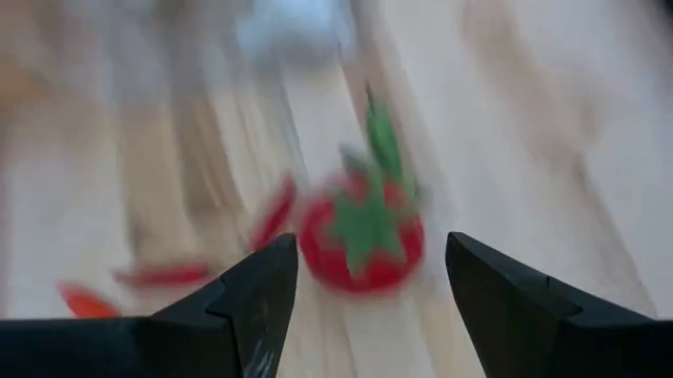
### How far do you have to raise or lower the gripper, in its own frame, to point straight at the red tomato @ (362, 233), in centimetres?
down 2.1 cm

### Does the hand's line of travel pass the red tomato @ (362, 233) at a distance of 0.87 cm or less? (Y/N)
N

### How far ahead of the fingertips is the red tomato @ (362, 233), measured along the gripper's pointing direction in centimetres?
5.0 cm

